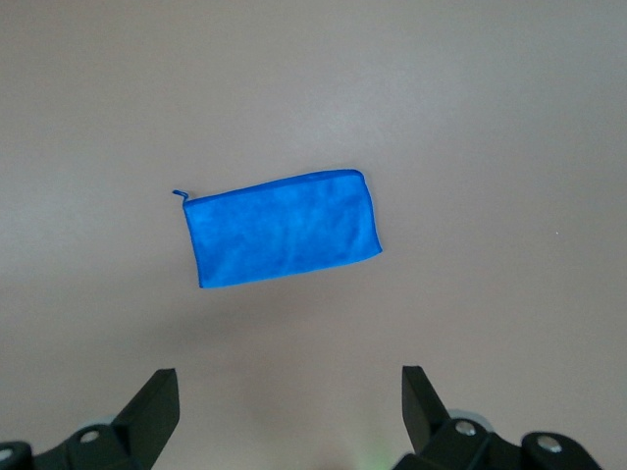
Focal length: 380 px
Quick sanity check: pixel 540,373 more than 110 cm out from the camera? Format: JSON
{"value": false}
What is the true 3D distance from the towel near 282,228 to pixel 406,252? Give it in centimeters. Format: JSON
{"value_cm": 20.3}
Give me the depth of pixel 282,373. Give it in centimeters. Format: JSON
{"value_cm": 64.7}
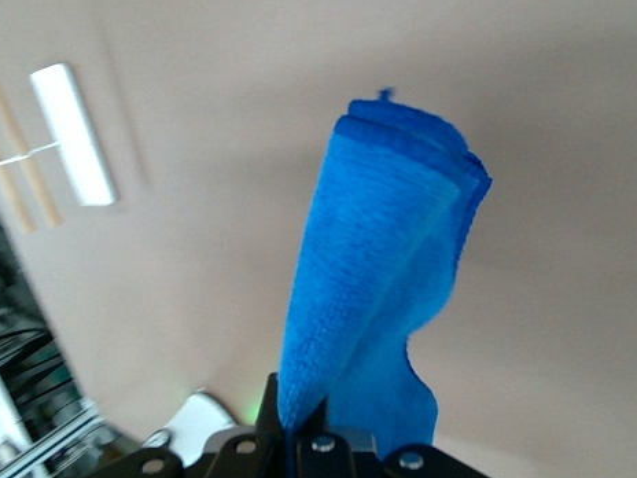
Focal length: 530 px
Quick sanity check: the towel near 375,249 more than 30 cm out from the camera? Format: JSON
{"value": false}
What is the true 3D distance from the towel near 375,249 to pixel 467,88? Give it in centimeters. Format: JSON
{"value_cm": 34.6}
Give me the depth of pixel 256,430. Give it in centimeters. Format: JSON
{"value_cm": 12.9}
